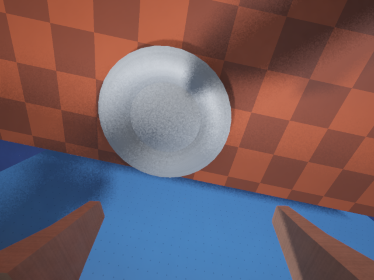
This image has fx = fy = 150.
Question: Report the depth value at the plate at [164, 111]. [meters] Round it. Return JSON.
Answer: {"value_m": 0.19}

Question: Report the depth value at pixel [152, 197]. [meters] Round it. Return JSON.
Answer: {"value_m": 0.42}

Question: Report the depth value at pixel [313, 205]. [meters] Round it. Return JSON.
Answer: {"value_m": 0.52}

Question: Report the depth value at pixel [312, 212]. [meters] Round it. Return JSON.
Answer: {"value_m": 0.49}

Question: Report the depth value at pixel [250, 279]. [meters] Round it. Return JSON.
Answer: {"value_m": 0.28}

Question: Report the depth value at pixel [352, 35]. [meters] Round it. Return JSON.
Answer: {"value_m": 0.15}

